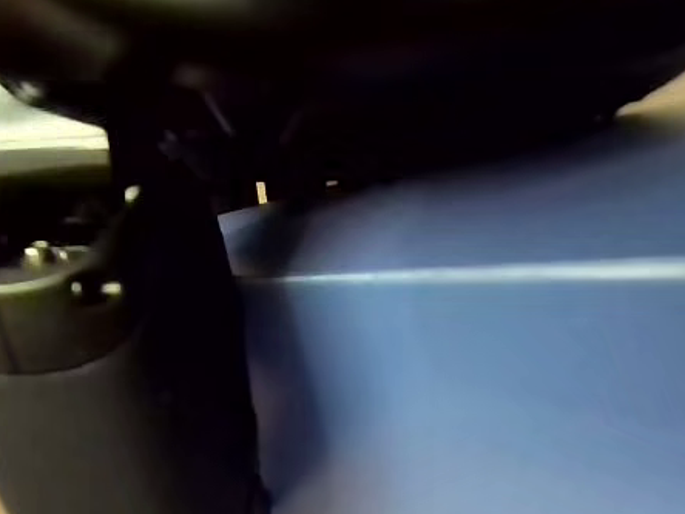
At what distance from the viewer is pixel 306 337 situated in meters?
0.065

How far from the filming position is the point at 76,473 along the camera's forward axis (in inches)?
1.95

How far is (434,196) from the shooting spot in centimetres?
7.0

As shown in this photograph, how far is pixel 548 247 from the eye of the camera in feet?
0.169

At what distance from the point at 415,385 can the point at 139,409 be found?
1.36 inches

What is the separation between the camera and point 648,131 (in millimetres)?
67

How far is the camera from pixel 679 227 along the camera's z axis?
4.7 cm

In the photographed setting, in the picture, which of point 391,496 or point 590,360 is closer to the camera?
point 590,360

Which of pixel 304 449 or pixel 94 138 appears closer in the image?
pixel 94 138

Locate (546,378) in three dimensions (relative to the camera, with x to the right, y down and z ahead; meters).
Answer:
(0.023, 0.014, 0.053)

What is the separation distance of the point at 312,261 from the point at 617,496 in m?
0.048

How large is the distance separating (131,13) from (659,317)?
0.056m

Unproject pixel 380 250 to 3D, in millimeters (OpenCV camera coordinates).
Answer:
(5, -1, 61)

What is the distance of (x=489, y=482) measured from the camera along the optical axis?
0.206 feet

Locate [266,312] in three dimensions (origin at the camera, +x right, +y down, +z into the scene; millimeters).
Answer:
(-11, 8, 66)

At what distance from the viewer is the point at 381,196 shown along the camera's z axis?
7.5 centimetres

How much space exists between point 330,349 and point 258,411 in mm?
21

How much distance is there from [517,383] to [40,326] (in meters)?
0.052

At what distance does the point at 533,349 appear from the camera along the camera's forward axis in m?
0.052

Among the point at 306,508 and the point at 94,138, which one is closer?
the point at 94,138
